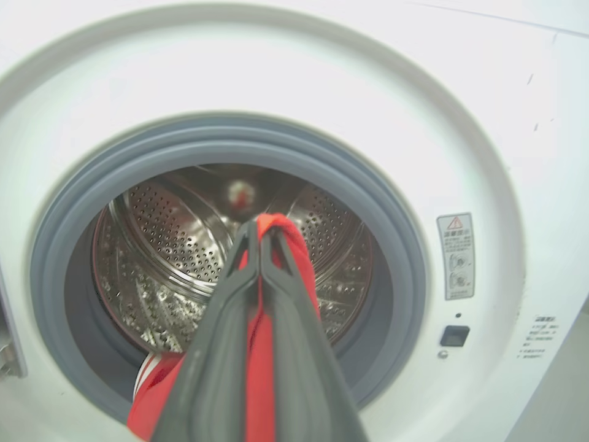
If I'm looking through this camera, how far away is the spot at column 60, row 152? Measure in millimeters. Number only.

193

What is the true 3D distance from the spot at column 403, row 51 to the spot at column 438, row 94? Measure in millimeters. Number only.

37

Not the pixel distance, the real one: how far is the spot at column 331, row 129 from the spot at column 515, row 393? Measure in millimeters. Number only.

314

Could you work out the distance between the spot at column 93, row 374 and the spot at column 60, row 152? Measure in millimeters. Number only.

212

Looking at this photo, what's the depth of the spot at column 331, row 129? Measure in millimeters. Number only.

209

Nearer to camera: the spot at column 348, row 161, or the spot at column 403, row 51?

spot at column 403, row 51

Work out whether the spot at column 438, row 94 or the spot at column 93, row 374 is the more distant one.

spot at column 93, row 374

